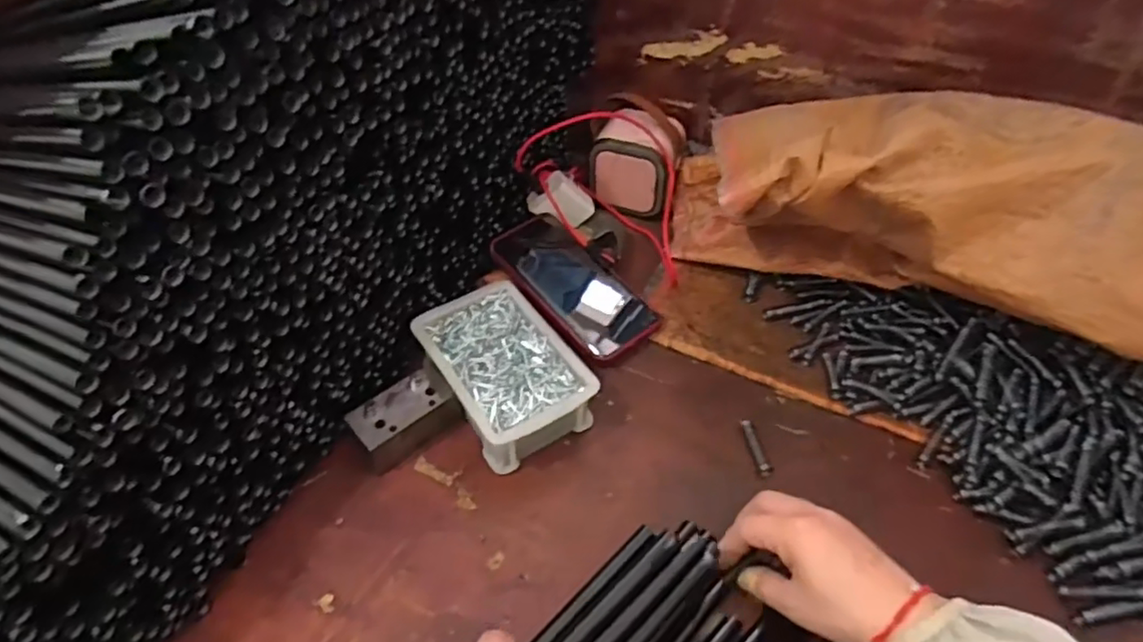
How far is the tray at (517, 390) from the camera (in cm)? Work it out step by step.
Edges: (458, 297), (553, 441)
True span ≈ 14.1 cm
Span in the image = √((553 − 458)² + (441 − 297)²) = 173 px
Focal length ≈ 650 px
Depth = focal length × true span / span in the image = 650 × 14.1 / 173 = 53.0 cm
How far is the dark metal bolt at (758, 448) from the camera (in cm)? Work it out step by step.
Edges: (742, 419), (767, 476)
True span ≈ 4.8 cm
Span in the image = √((767 − 742)² + (476 − 419)²) = 62 px
Depth = focal length × true span / span in the image = 650 × 4.8 / 62 = 50.3 cm
